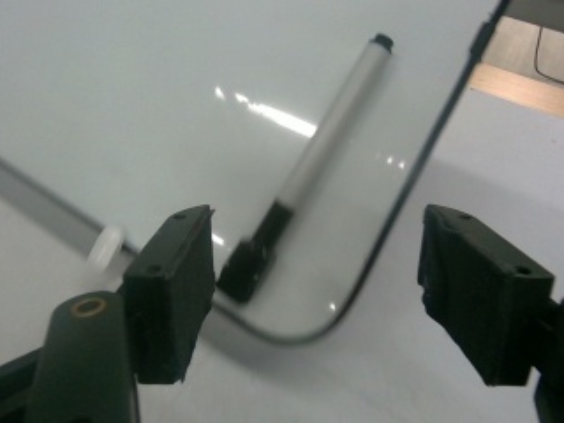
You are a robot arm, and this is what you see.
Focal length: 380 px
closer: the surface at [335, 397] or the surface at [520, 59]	the surface at [335, 397]
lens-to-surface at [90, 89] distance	19.9 cm
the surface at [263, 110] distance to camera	16.9 cm
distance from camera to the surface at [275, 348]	19.1 cm
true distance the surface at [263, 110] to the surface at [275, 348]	11.5 cm
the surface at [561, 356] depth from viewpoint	6.3 cm
